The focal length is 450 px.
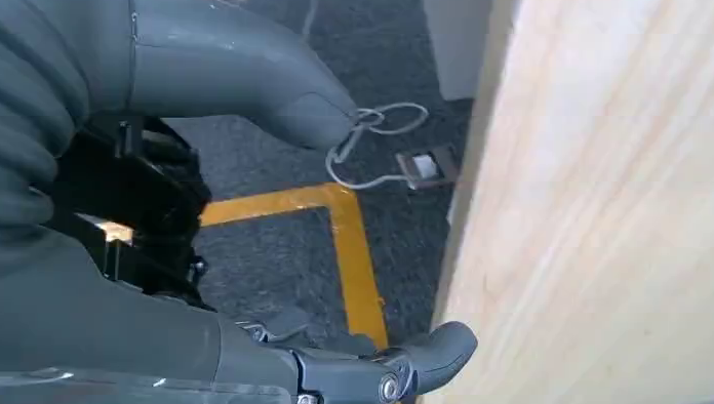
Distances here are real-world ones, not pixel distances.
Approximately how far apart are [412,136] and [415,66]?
28.1 centimetres

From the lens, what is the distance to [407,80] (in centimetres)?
116.9

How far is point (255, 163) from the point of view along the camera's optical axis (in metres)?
0.98

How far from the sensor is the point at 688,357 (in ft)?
1.43

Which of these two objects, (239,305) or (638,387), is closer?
(638,387)

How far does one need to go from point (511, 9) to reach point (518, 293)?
0.18 metres

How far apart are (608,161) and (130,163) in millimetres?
349

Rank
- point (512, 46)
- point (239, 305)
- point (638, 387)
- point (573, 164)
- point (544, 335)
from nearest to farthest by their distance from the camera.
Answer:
1. point (512, 46)
2. point (573, 164)
3. point (544, 335)
4. point (638, 387)
5. point (239, 305)

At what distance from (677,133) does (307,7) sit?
54.69 inches

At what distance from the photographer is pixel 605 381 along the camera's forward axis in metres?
0.45

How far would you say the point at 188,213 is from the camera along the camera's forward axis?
0.43 meters

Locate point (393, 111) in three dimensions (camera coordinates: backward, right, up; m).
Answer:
(-1.088, 0.089, 0.220)

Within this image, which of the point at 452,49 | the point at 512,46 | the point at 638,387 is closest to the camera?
the point at 512,46

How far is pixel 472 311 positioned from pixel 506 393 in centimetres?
20.1

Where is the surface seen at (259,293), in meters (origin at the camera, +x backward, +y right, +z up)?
(-0.785, -0.174, -0.164)

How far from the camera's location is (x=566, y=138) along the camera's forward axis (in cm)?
17.1

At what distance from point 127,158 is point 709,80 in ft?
1.24

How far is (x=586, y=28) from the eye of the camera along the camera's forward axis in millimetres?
137

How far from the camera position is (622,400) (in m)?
0.53

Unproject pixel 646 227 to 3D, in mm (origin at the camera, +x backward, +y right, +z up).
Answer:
(-232, 153, -13)

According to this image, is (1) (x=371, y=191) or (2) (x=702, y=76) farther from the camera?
(1) (x=371, y=191)

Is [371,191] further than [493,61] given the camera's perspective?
Yes

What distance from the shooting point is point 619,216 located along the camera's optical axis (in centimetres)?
21.9
